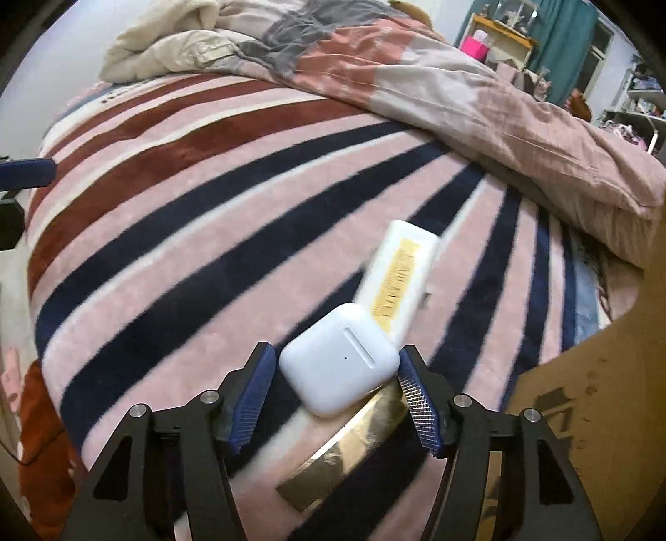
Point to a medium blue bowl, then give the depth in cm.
I don't see a medium blue bowl.
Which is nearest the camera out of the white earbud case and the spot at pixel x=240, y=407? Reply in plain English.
It's the spot at pixel x=240, y=407.
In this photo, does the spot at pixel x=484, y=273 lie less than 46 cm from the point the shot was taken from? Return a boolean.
True
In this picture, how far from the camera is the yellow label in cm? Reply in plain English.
It's about 13.8 cm away.
